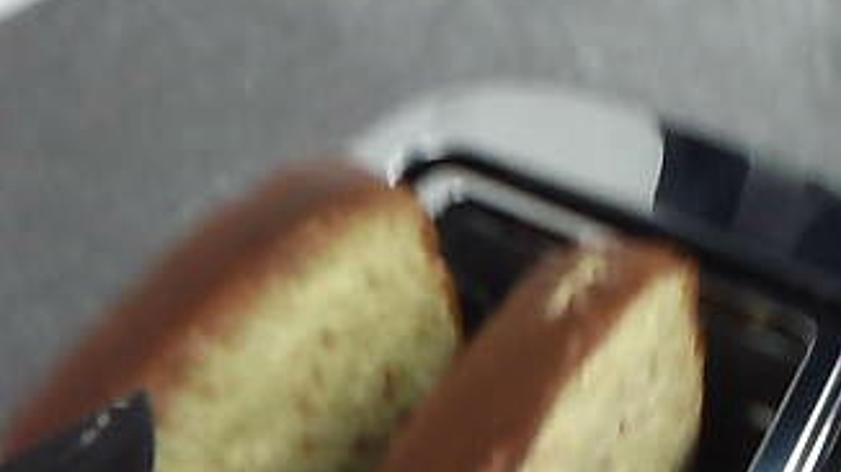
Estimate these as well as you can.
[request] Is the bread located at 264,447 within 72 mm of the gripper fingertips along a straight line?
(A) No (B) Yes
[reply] A
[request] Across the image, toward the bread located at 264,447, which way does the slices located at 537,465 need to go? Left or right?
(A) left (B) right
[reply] A
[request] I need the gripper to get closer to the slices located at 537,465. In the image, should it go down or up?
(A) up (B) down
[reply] B
